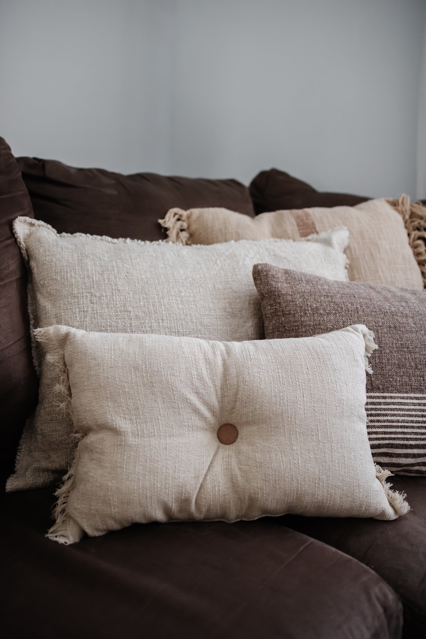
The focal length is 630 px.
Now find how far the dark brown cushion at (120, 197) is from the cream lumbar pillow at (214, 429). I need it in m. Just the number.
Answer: 0.69
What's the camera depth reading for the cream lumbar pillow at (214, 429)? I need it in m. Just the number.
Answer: 1.07
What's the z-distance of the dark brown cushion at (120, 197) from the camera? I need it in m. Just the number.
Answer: 1.52
